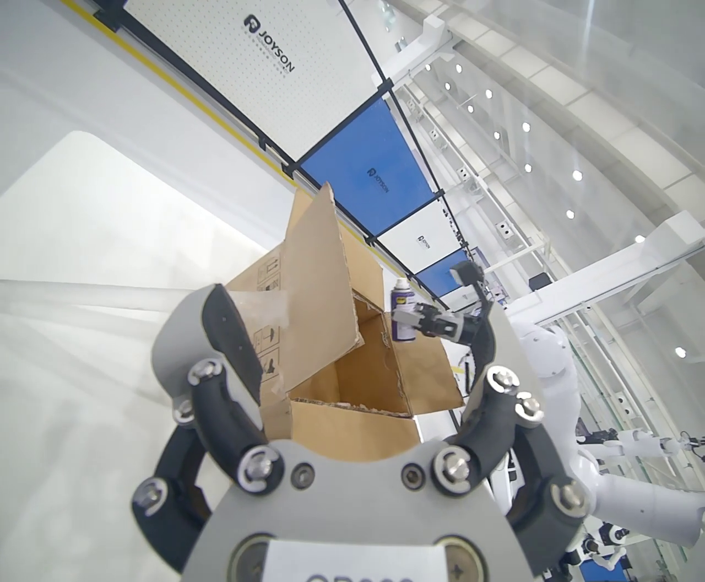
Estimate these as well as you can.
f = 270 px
Query: How far apart, point to point, are the surface at x=609, y=549 and the surface at x=101, y=454? (Unit: metres)
Result: 5.86 meters.
Query: From where this photo was taken, how far away is the can? (Unit: metres)
Result: 0.48 meters.
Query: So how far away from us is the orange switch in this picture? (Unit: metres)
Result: Orange switch not found.
